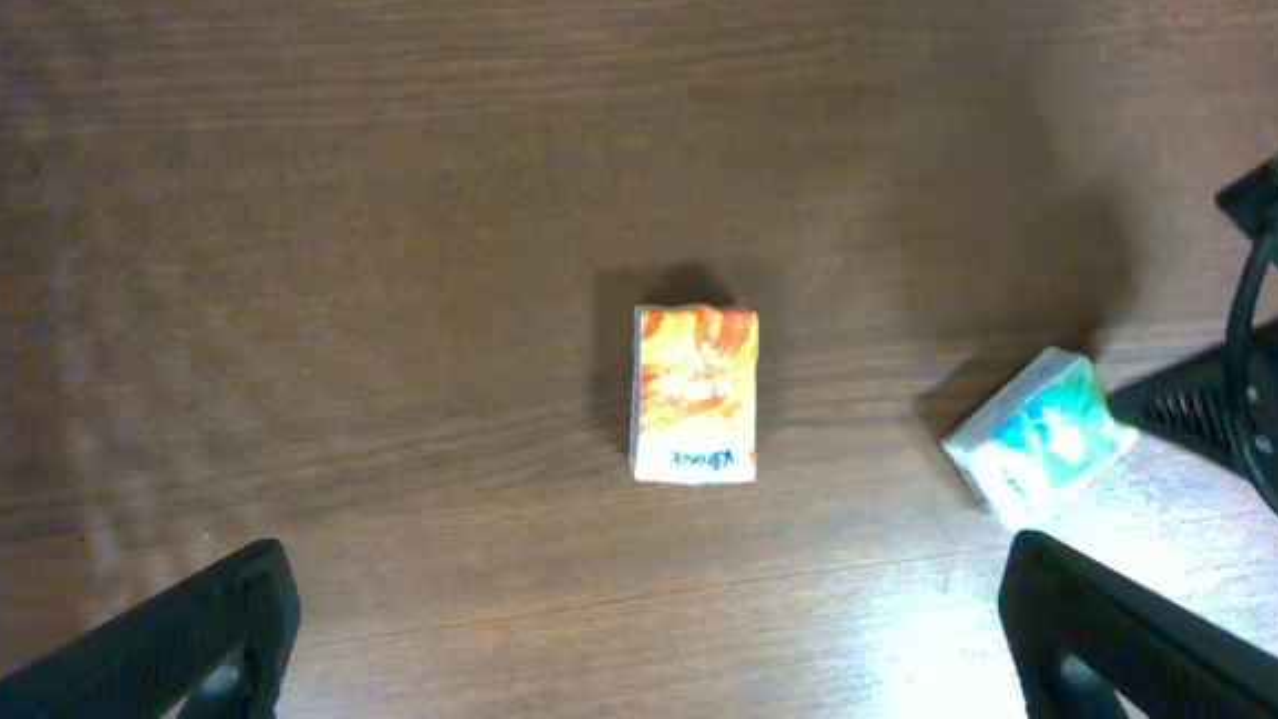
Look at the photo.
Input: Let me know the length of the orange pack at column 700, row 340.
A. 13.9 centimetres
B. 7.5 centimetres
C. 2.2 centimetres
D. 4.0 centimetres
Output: B
